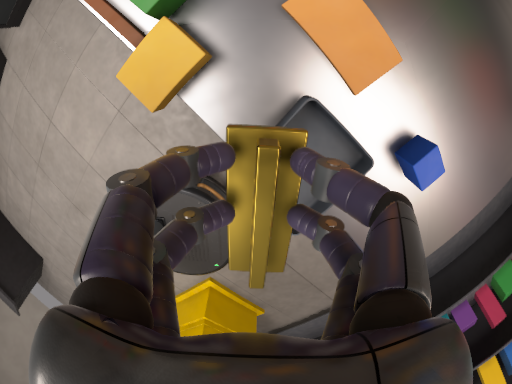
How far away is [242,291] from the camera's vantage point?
1655 millimetres

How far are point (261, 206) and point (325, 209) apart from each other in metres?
0.17

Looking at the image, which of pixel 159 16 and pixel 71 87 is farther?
pixel 71 87

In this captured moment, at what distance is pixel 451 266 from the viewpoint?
1.40 meters

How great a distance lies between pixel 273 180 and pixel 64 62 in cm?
153.0

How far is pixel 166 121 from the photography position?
3.317 feet

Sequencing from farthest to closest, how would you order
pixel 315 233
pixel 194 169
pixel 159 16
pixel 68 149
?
pixel 68 149
pixel 159 16
pixel 315 233
pixel 194 169

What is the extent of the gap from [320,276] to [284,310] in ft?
1.82

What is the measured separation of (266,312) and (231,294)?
464 millimetres

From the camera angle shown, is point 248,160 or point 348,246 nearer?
point 348,246

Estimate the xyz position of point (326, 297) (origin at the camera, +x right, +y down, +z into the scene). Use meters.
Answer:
(0.616, 0.921, 1.708)

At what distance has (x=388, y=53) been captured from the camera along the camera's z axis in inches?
7.85

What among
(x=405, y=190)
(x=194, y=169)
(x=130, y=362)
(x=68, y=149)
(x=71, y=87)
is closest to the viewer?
(x=130, y=362)

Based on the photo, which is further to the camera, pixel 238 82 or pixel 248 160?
pixel 238 82

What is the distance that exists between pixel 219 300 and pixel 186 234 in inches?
64.69

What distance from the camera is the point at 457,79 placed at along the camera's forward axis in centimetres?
20.5

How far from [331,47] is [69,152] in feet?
5.21

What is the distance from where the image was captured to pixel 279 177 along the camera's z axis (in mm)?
156

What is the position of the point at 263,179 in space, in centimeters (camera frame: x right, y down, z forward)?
(0.4, -0.7, 13.0)

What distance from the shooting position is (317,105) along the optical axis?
23.9 centimetres

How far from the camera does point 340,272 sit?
11.4cm

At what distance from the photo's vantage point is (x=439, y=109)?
233 mm

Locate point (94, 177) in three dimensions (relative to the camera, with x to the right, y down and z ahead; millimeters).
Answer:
(-1054, -95, 1169)
